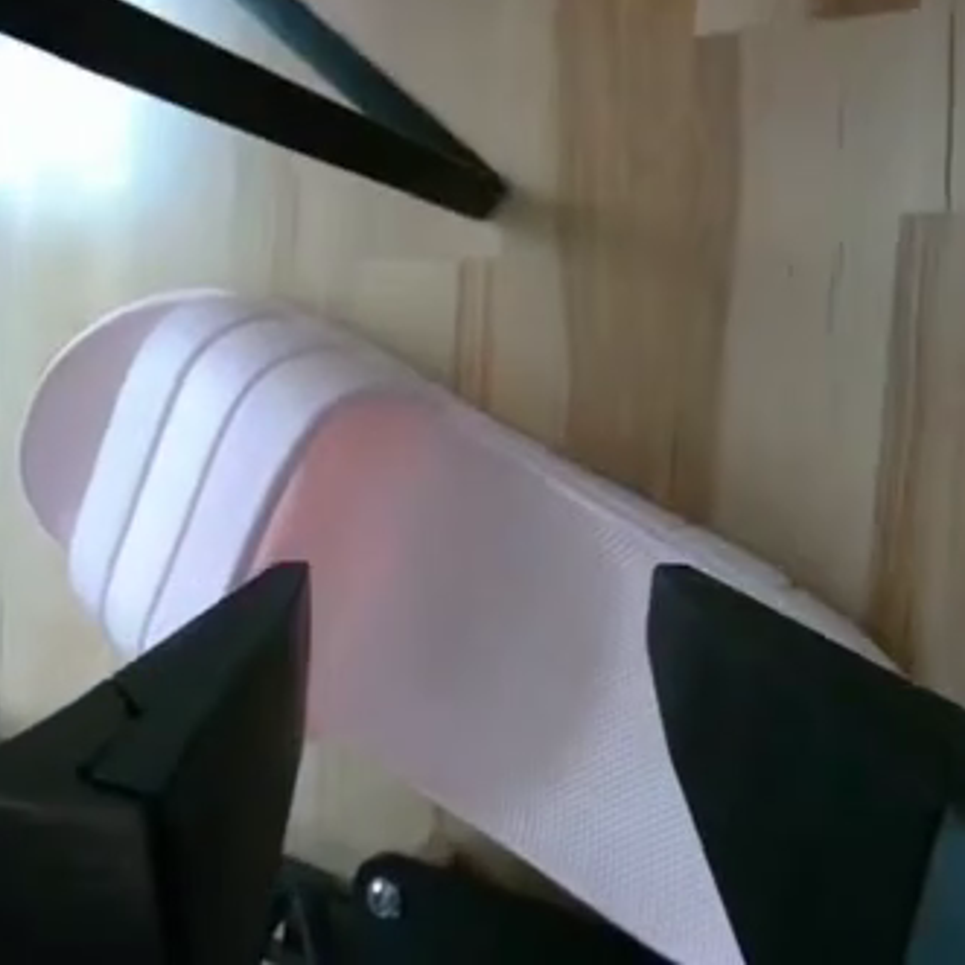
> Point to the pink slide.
(319,526)
